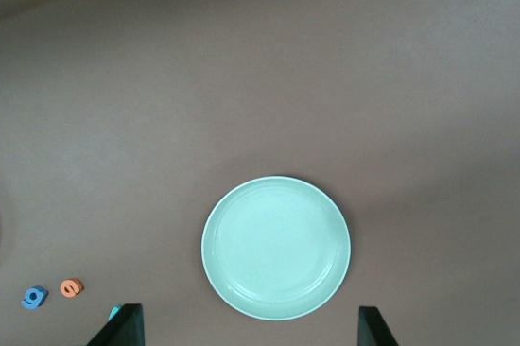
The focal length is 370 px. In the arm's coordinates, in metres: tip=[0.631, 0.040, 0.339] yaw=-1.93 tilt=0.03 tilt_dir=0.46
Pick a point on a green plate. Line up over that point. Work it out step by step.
Green plate: pixel (276, 247)
Going straight down, the gripper lands at: (274, 201)
Offset right in the picture ≈ 0.003 m
Offset up in the picture ≈ -0.064 m
Picture right, in the arm's axes = (cos(yaw), sin(yaw)) = (cos(-1.93), sin(-1.93)) = (-0.352, -0.936)
Picture up, in the arm's axes = (-sin(yaw), cos(yaw)) = (0.936, -0.352)
Move = offset right · picture right + offset up · picture up = 0.003 · (-0.352, -0.936) + (-0.064) · (0.936, -0.352) = (-0.061, 0.020) m
Goal = tip + move = (0.631, 0.040) + (-0.061, 0.020) = (0.570, 0.060) m
Distance to move = √((-0.061)² + 0.020²) = 0.064 m
Lined up to begin with (within 0.02 m)? 0.064 ≥ 0.02, so no
